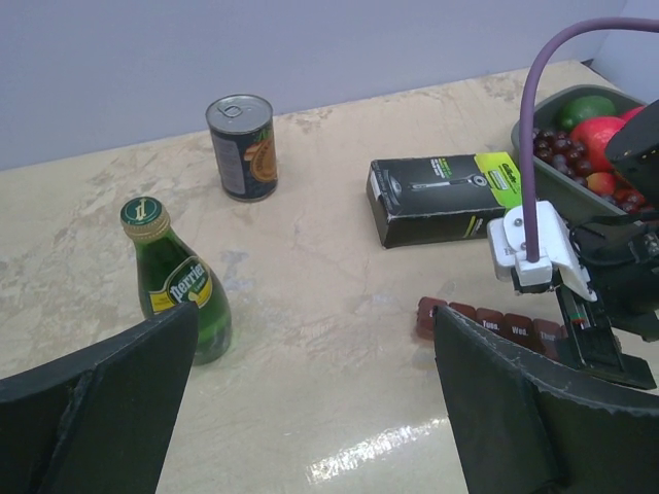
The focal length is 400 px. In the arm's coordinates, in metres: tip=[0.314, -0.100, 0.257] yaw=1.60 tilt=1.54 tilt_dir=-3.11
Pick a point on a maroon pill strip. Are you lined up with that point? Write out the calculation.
Maroon pill strip: at (539, 334)
Where the gripper would land if it went straight down: (318, 464)
Offset right in the image ≈ 0.214 m
Offset up in the image ≈ 0.109 m
Image right, in the arm's axes = (cos(yaw), sin(yaw)) = (cos(1.60), sin(1.60)) = (-0.029, 1.000)
Image up, in the arm's axes = (-sin(yaw), cos(yaw)) = (-1.000, -0.029)
Move = offset right × image right + offset up × image up = 0.214 × (-0.029, 1.000) + 0.109 × (-1.000, -0.029) = (-0.115, 0.211) m
Goal = tip + move = (0.314, -0.100) + (-0.115, 0.211) = (0.199, 0.111) m
Length of the move = √((-0.115)² + 0.211²) = 0.240 m
Lined up (within 0.02 m)? 0.240 ≥ 0.02, so no
